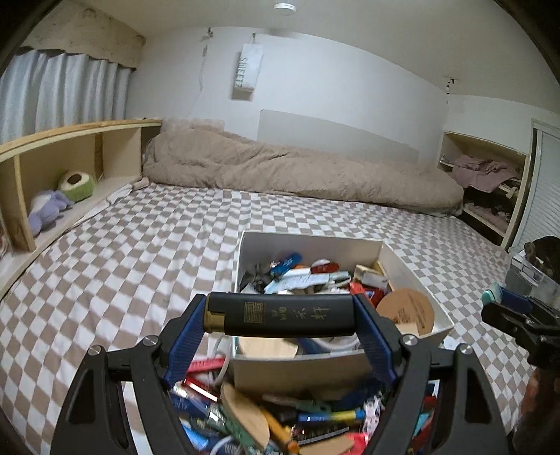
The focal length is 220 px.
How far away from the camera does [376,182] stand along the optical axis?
997 mm

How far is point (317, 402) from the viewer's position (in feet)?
0.67

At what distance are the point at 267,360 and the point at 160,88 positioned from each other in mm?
1458

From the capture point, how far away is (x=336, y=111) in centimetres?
111.9

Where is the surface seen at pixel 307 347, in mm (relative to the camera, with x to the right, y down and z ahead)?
(33, 120, 218)

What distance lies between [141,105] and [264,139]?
84.1cm

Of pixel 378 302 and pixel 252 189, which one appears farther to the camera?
pixel 252 189

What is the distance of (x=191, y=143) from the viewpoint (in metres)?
0.89

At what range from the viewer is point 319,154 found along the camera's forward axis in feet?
3.62

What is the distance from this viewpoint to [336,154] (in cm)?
112.4

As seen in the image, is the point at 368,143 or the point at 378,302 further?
the point at 368,143

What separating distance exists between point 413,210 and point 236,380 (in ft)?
4.05

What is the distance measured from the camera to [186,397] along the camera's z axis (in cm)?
18.9

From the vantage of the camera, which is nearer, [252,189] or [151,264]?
[151,264]

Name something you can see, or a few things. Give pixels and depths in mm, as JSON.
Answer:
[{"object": "beige duvet", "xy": [298, 172], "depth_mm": 1009}, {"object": "black lighter", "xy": [280, 313], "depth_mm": 102}]

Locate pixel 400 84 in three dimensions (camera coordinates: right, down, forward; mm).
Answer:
(850, -1071, 1012)

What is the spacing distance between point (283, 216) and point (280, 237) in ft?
1.19

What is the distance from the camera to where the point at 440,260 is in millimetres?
620
